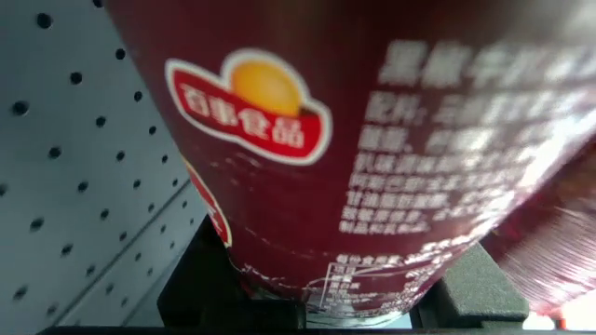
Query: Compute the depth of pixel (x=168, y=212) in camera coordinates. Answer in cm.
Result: Its depth is about 21.8 cm.
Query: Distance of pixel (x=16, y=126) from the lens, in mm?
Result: Close to 114 mm.
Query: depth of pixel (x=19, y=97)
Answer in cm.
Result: About 11.1 cm from the camera.
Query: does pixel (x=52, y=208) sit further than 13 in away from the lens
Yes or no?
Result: No
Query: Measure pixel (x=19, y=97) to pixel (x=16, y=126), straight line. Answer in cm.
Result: Looks like 1.1 cm.
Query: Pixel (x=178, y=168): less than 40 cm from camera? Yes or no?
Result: Yes
